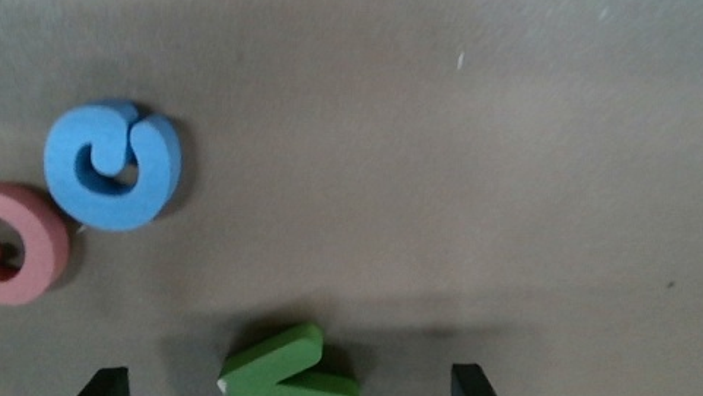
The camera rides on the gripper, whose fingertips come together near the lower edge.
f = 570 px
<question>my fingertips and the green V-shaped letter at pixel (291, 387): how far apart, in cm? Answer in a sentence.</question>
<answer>The green V-shaped letter at pixel (291, 387) is located 1.2cm from the end effector's fingertips.</answer>
